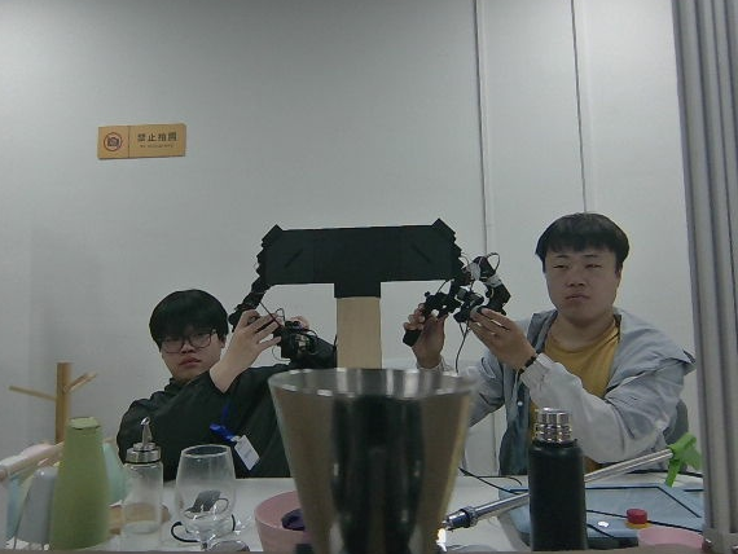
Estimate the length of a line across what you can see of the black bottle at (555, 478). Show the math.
Actual size ≈ 6.7 cm
Edge pixels: (528, 480), (582, 478)
Size in pixels = √((582 - 528)² + (480 - 478)²) = 54 px
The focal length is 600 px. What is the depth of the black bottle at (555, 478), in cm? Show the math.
Depth = focal length × actual size / size in pixels = 600 × 6.7 / 54 = 74.4 cm
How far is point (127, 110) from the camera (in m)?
2.720
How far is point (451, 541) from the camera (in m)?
0.907
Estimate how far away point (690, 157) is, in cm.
65.4
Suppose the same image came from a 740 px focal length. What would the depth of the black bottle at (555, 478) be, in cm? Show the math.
Depth = focal length × actual size / size in pixels = 740 × 6.7 / 54 = 91.8 cm
